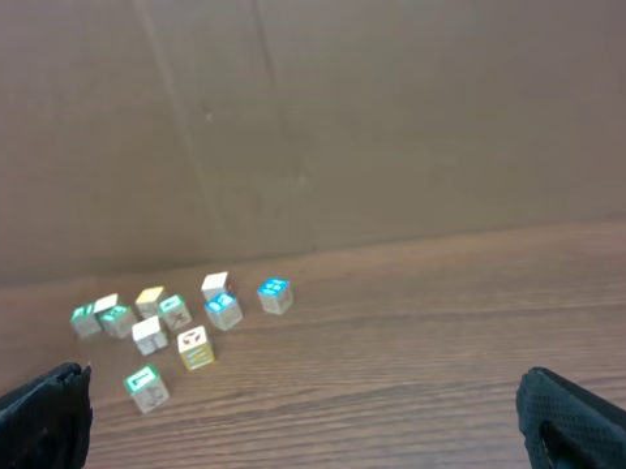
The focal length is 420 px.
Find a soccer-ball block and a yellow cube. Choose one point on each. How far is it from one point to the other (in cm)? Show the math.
Soccer-ball block: pixel (144, 383), depth ≈ 41.9 cm
Yellow cube: pixel (193, 343), depth ≈ 45.9 cm
Offset in the image plane ≈ 4.9 cm
Depth offset = 45.9 - 41.9 = 4.0 cm
Total distance = √(offset in the image plane² + depth offset²) = √(4.9² + 4.0²) = 6.3 cm
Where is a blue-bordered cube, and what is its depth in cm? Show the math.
Location: (222, 306)
Edges: (216, 296), (232, 327)
Size in pixels = √((232 - 216)² + (327 - 296)²) = 35 px
Actual size ≈ 4.3 cm
Distance from the camera = focal length × actual size / size in pixels = 420 × 4.3 / 35 = 51.6 cm
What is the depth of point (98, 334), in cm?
57.1
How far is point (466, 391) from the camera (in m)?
0.365
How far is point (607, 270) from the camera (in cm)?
45.5
